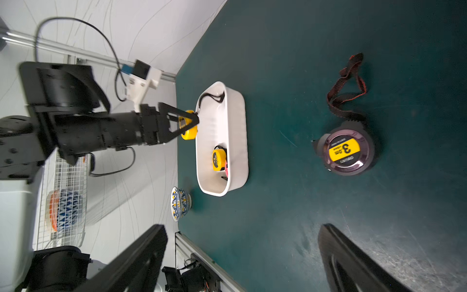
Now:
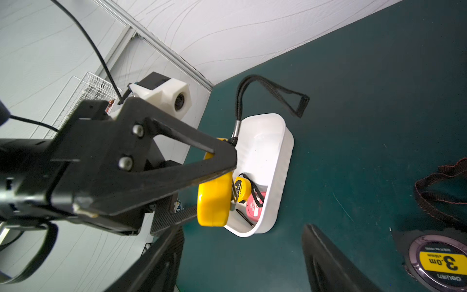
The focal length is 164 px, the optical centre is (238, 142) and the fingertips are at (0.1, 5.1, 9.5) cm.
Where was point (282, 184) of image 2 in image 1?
[244, 141]
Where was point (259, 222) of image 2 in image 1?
[229, 178]
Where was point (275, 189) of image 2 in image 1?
[237, 147]
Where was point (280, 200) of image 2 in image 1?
[247, 155]
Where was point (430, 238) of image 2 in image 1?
[333, 135]
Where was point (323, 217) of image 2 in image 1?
[278, 154]
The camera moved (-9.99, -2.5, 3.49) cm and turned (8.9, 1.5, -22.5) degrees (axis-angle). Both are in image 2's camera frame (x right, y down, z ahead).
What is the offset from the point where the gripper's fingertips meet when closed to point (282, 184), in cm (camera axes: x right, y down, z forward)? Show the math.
In image 1: (244, 141)
Lens distortion: small
Without the rotation = (244, 141) rotated by (-8.9, -1.5, 22.5) degrees = (235, 168)
Parallax in x = 235 - 282 = -47 px
Pixels from centre = 235 - 238 = -3 px
Depth = (focal length × move right - pixels from centre × move ahead) / parallax = (164 × (-9.99) - (-3) × 3.49) / (-47) = (-1638.36 - (-10.47)) / (-47) = -1627.89 / (-47) = 34.6 cm
Right of the camera ≈ 9.4 cm
Down from the camera ≈ 8.5 cm
From the fingertips = (right, down, depth) - fingertips = (9.4, 8.5, 34.6) - (0.1, 5.1, 9.5) = (9.3, 3.4, 25.1) cm
If I closed now, would that point be between the fingertips? no
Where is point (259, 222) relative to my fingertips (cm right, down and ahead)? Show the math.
In image 1: (229, 178)
Lens distortion: small
Without the rotation = (229, 178) rotated by (-8.9, -1.5, 22.5) degrees = (205, 198)
Parallax in x = 205 - 259 = -54 px
Pixels from centre = 205 - 238 = -33 px
Depth = (focal length × move right - pixels from centre × move ahead) / parallax = (164 × (-9.99) - (-33) × 3.49) / (-54) = (-1638.36 - (-115.17)) / (-54) = -1523.19 / (-54) = 28.2 cm
Right of the camera ≈ 3.5 cm
Down from the camera ≈ 12.9 cm
From the fingertips = (right, down, depth) - fingertips = (3.5, 12.9, 28.2) - (0.1, 5.1, 9.5) = (3.4, 7.8, 18.7) cm
If I closed now, would that point be between the fingertips? no
